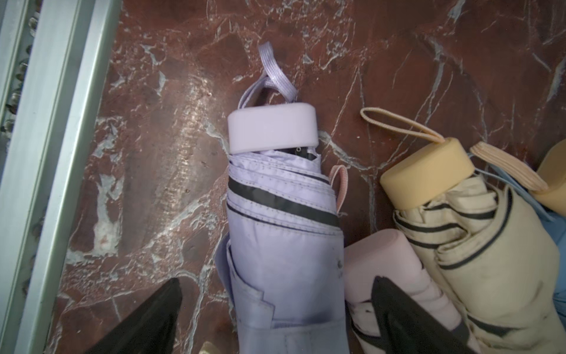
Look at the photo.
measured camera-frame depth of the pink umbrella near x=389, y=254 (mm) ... 116
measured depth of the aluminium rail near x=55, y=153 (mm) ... 134
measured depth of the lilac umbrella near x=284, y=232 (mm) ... 97
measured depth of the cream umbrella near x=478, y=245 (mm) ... 114
